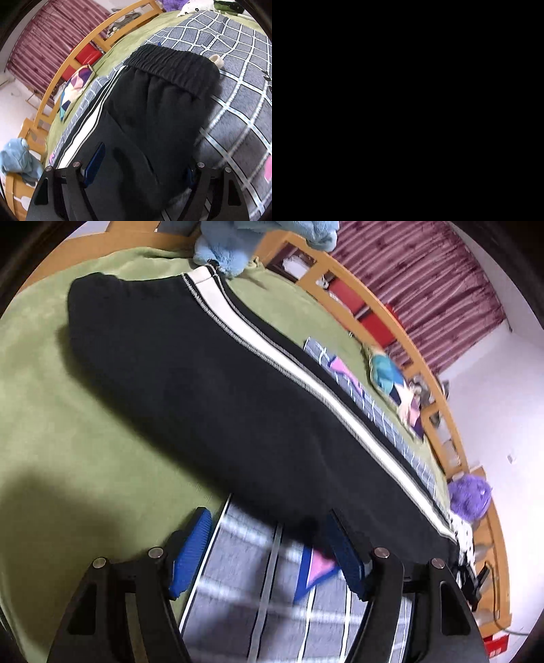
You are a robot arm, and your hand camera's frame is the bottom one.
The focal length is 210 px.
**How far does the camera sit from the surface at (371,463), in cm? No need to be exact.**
roughly 25 centimetres

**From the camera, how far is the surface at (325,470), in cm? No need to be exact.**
roughly 17 centimetres

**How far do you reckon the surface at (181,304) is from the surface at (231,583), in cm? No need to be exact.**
roughly 23 centimetres

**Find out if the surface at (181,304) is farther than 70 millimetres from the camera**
yes

